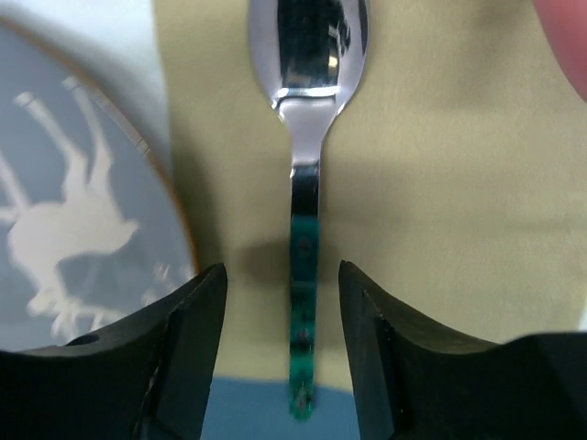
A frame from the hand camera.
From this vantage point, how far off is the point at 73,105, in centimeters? around 13.9 centimeters
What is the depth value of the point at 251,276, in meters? around 0.169 meters
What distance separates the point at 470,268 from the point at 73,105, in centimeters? around 17.4 centimeters
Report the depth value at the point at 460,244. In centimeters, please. around 15.2 centimeters
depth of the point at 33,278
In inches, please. around 7.1 inches
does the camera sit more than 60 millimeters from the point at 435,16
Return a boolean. true
